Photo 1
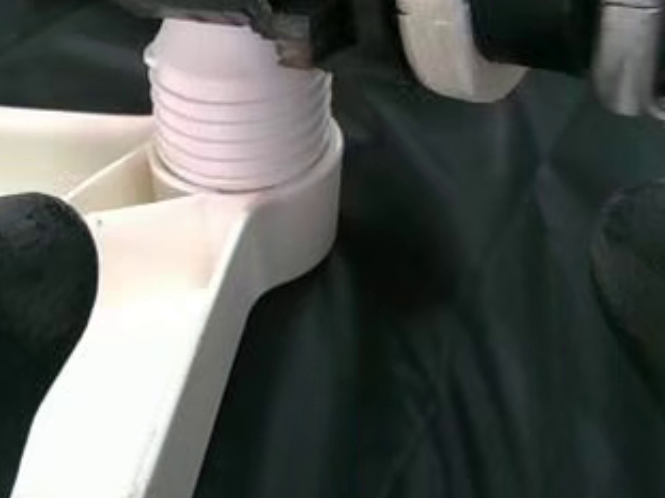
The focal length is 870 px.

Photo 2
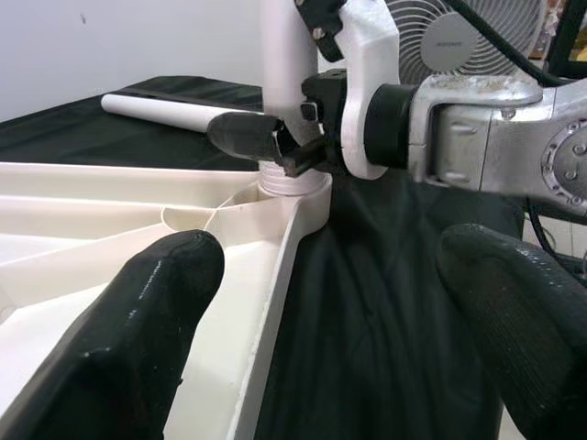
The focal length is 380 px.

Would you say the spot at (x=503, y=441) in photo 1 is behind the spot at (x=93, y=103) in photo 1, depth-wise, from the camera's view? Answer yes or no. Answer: No.
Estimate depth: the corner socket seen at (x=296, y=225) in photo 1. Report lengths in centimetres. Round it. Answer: 23 centimetres.
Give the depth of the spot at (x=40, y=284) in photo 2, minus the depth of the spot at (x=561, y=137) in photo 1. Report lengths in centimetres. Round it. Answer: -8 centimetres.
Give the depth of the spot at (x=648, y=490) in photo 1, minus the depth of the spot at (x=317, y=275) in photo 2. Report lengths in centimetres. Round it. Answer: -4 centimetres.
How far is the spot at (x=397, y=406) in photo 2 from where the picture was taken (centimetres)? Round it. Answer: 16 centimetres.
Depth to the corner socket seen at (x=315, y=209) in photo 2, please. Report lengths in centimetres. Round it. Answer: 26 centimetres.
